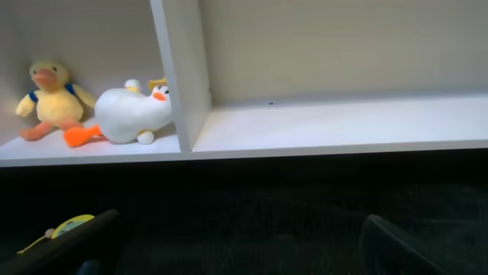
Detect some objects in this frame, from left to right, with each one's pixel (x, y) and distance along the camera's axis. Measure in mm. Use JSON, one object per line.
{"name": "yellow plush duck", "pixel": [58, 105], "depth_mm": 405}
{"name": "yellow green toy", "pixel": [73, 222], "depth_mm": 331}
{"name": "white plush duck", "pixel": [123, 115], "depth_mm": 326}

